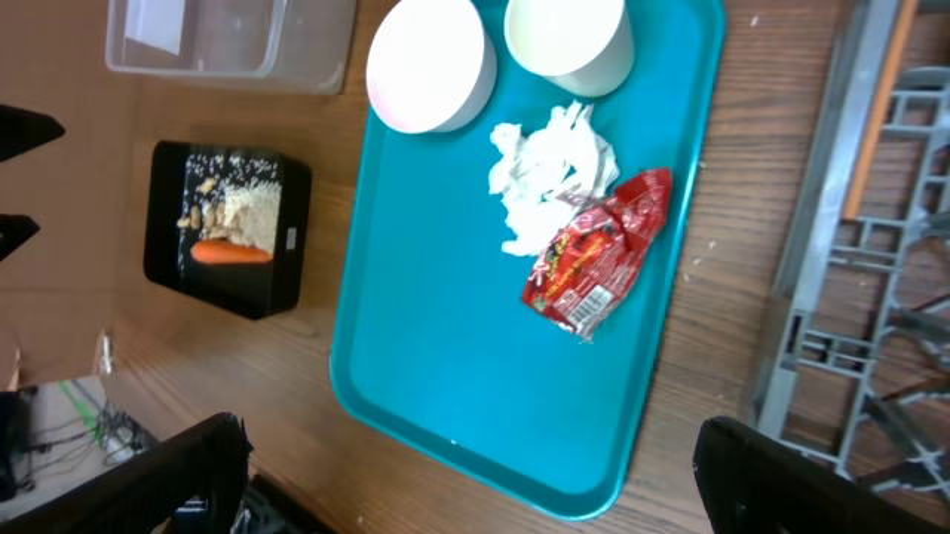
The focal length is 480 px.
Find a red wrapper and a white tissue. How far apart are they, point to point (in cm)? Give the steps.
Red wrapper: pixel (585, 272), depth ≈ 34.2 cm
White tissue: pixel (532, 177), depth ≈ 36.6 cm
Gap in the image plane ≈ 8.0 cm
Depth gap = 36.6 - 34.2 = 2.4 cm
Distance = √(gap in the image plane² + depth gap²) = √(8.0² + 2.4²) = 8.4 cm
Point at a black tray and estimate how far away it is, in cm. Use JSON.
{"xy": [256, 289], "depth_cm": 57.8}
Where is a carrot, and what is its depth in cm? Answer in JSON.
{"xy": [213, 251], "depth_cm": 58.3}
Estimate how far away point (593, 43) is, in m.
0.28
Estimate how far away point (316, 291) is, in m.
0.53
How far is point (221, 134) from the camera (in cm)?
61.7
